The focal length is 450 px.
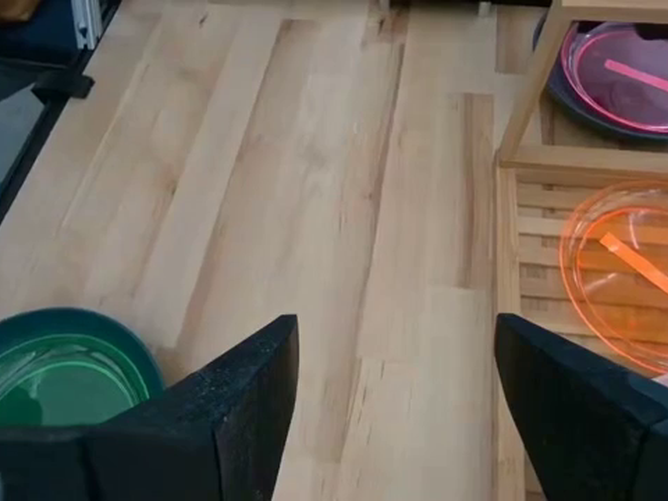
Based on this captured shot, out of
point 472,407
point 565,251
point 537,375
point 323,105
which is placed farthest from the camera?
point 323,105

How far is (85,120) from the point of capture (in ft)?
1.528

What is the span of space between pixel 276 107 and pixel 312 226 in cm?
13.9

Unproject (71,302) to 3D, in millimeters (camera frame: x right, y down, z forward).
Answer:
(-213, 43, 380)

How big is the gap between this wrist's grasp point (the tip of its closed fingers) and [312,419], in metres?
0.238

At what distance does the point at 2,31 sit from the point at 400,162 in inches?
39.98

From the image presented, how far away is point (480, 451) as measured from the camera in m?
0.300

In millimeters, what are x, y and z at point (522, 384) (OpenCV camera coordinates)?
(39, 27, 90)

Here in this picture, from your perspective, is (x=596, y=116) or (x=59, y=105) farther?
(x=59, y=105)

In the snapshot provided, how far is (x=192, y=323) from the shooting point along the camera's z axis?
362mm

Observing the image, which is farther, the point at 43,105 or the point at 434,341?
the point at 43,105

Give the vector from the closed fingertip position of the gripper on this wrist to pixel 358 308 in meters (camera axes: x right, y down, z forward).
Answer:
(0.003, 0.026, 0.244)

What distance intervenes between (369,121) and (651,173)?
0.245 m

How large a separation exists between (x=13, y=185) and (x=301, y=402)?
0.341 meters

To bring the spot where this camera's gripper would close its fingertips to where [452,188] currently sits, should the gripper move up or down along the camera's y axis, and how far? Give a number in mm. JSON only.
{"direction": "up", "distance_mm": 72}

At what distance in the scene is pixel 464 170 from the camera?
395mm

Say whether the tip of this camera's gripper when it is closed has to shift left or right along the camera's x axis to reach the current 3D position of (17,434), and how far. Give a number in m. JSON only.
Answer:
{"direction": "left", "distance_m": 0.041}

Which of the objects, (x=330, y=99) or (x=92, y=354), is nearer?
(x=92, y=354)

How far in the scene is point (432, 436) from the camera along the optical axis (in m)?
0.308

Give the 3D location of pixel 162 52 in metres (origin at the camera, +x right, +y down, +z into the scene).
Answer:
(-0.185, -0.215, 0.499)

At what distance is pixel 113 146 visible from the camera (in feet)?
1.469

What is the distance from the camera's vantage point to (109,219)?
0.412 meters

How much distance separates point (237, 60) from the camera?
482mm

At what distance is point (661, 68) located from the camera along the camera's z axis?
415 millimetres

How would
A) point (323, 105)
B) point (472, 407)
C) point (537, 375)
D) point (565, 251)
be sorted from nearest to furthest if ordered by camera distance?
point (537, 375), point (472, 407), point (565, 251), point (323, 105)

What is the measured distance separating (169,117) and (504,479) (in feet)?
1.396

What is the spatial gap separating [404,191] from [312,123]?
0.116m
